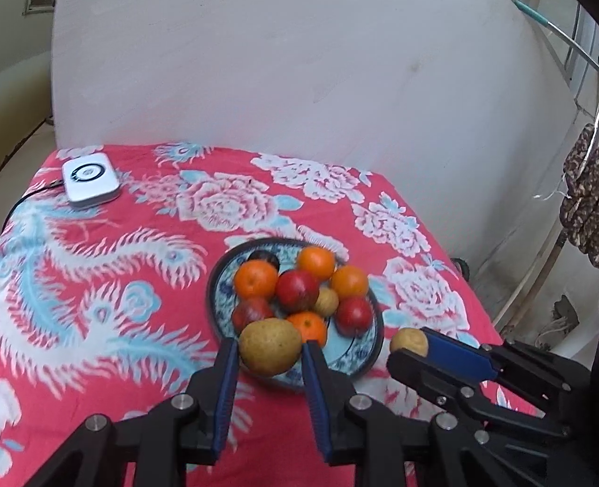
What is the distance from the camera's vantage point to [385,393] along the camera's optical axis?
0.652 ft

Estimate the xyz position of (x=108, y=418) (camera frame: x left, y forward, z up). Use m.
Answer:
(0.053, 0.056, -0.048)

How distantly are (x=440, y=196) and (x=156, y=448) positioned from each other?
2.349 feet

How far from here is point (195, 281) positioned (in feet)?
0.72

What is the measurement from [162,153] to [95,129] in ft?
0.35

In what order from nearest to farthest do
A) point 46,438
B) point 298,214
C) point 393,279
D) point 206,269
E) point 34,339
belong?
1. point 46,438
2. point 34,339
3. point 206,269
4. point 393,279
5. point 298,214

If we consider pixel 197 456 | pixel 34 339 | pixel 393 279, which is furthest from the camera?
pixel 393 279

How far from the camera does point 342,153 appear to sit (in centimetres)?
47.2

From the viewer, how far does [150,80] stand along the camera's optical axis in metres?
0.29

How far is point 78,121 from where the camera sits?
27.7 cm

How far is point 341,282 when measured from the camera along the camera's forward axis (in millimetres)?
236

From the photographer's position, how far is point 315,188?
1.309ft

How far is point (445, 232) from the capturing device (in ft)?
2.46

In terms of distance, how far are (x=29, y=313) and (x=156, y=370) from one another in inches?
4.57

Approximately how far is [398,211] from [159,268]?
0.36 m

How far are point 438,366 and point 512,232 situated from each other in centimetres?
111.1

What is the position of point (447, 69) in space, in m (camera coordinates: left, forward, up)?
(-0.273, 0.400, 0.317)

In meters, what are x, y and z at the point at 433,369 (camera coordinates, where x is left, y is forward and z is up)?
(-0.068, 0.121, -0.059)

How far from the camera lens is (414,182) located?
22.58 inches

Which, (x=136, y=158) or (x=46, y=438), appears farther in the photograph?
(x=136, y=158)

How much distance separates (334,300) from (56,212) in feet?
0.93

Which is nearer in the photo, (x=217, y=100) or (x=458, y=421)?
(x=458, y=421)
